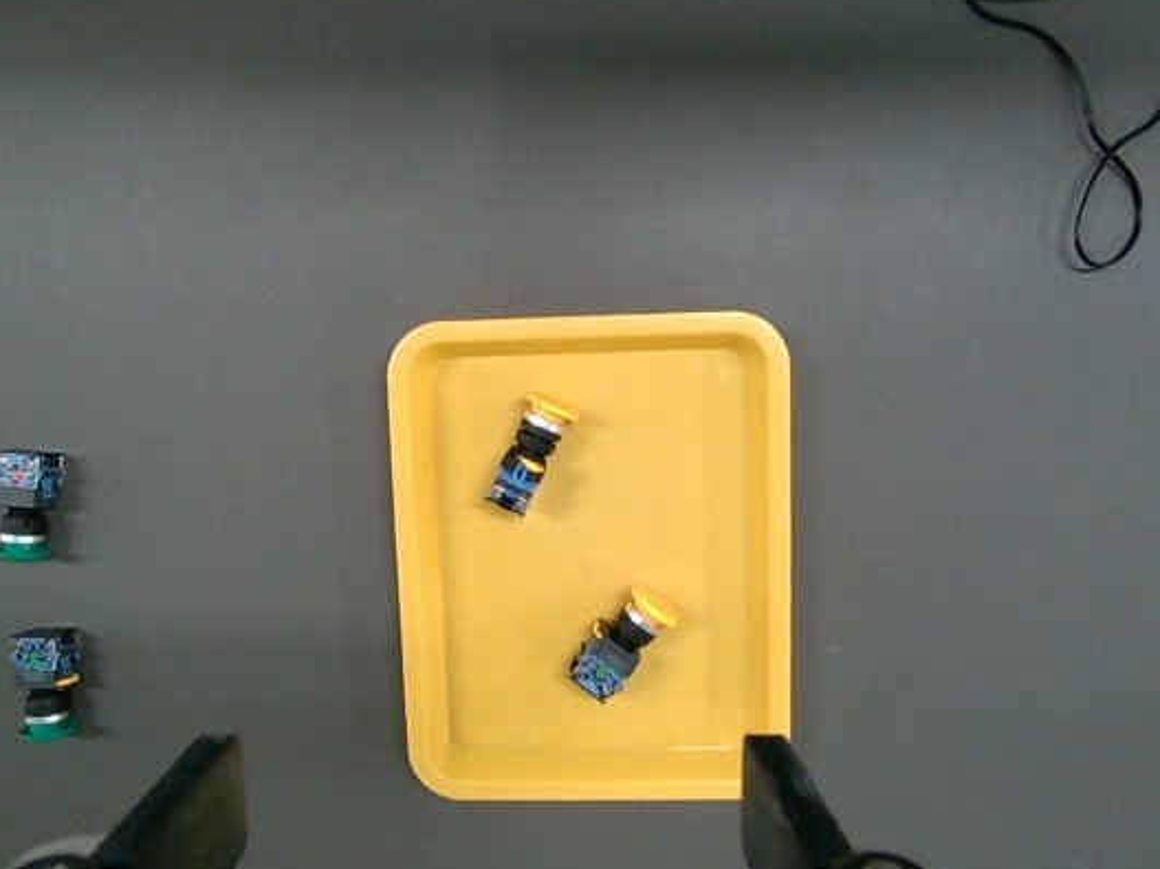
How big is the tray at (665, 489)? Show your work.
Actual size ≈ 33.4 cm
Edges: (588, 317), (588, 797)
Size in the image = 797 - 317 = 480 px
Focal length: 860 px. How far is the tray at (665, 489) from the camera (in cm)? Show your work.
Distance from the camera = focal length × actual size / size in the image = 860 × 33.4 / 480 = 59.8 cm
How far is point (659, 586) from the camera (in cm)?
60.3
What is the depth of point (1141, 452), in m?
0.571
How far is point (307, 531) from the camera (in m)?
0.618
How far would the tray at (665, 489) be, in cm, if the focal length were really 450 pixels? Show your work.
Distance from the camera = focal length × actual size / size in the image = 450 × 33.4 / 480 = 31.3 cm
